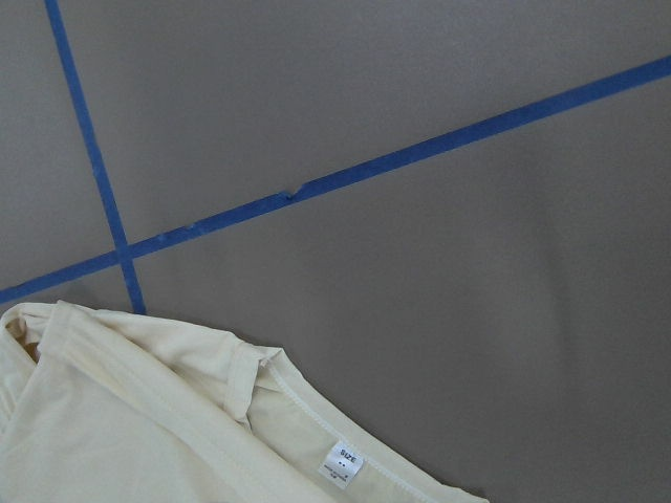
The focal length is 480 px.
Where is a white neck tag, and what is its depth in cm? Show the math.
Location: (341, 463)
Endpoints: (330, 479), (351, 450)
Size in pixels = √((351 - 330)² + (479 - 450)²) = 36 px
Actual size ≈ 2.3 cm
Distance from the camera = focal length × actual size / size in pixels = 480 × 2.3 / 36 = 30.7 cm
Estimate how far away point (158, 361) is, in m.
0.320
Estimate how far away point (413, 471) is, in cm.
28.9
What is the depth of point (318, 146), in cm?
30.1
